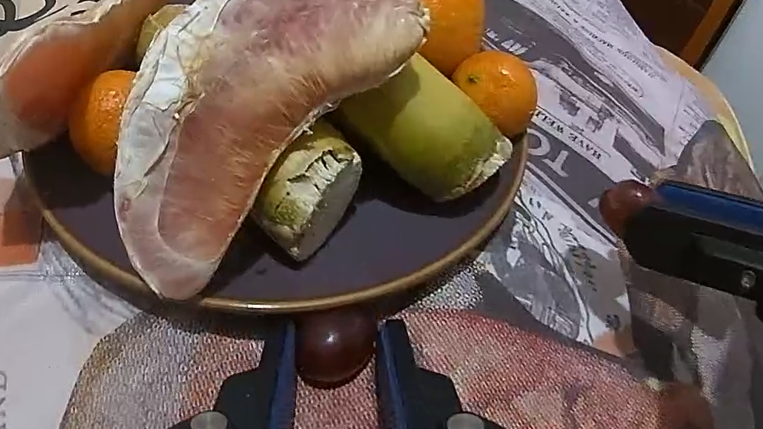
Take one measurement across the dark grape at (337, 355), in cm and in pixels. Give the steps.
Real span ≈ 2.1 cm
Endpoints: (337, 309), (337, 387)
Span in the image = 387 − 309 = 78 px
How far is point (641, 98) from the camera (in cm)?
25.1
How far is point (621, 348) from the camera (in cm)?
13.0
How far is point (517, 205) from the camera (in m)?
0.16
